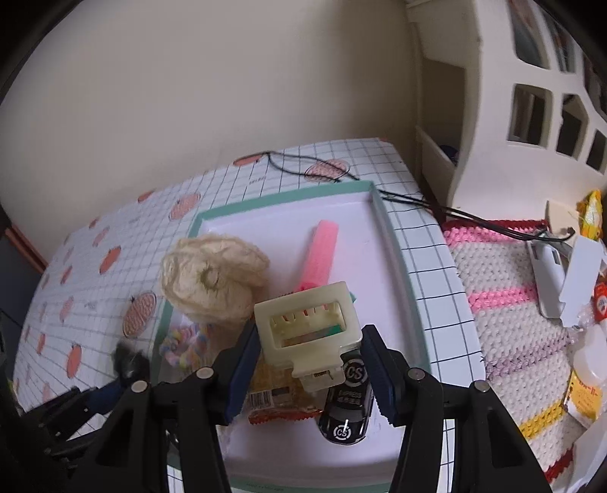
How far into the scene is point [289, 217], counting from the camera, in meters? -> 0.283 meters or so.
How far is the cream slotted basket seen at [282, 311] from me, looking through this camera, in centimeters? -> Roughly 10.9 centimeters.
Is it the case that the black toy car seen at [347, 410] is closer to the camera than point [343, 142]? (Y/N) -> Y
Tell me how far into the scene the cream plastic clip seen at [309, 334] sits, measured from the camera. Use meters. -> Around 0.113 meters.
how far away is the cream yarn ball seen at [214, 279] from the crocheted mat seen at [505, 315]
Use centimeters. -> I'd say 27.0 centimeters.
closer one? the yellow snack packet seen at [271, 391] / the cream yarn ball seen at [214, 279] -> Should be the yellow snack packet.
